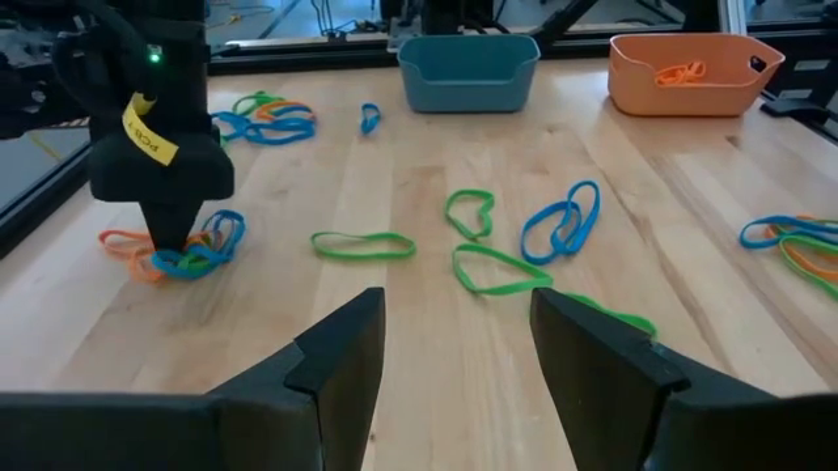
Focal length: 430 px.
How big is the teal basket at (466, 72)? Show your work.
True size ≈ 14.0 cm
Edges: (402, 73), (533, 73)
Apparent size = 533 - 402 = 131 px
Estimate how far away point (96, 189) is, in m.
0.198
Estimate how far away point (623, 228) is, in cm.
32.0
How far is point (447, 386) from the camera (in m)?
0.228
